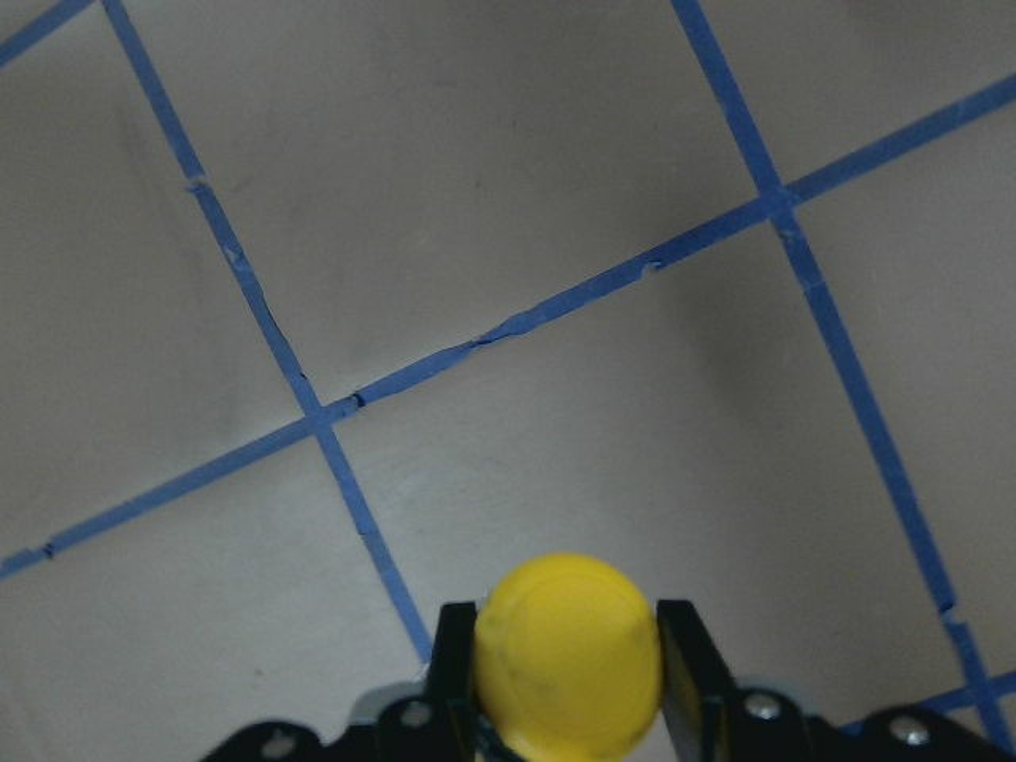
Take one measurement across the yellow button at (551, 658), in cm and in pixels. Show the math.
Physical span ≈ 3.6 cm
Opposite edges: (475, 658), (659, 658)
Span in pixels = 659 − 475 = 184 px
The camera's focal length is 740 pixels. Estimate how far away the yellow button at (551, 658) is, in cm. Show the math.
Distance from the camera = focal length × physical span / span in pixels = 740 × 3.6 / 184 = 14.5 cm
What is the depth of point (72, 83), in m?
0.36
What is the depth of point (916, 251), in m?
0.32
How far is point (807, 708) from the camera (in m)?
0.36
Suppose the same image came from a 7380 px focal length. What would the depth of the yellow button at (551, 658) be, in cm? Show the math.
Distance from the camera = focal length × physical span / span in pixels = 7380 × 3.6 / 184 = 144.4 cm
